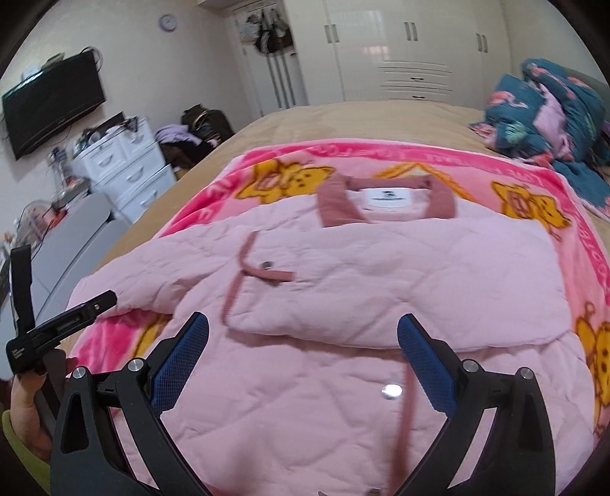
Any pink quilted jacket in view? Answer: yes
Not the pixel distance, the real one: how far is the bed @ (343,118) from point (303,327)? No need to be exact. Answer in a sentence. Answer: The direct distance between the bed @ (343,118) and point (303,327) works out to 1053 mm.
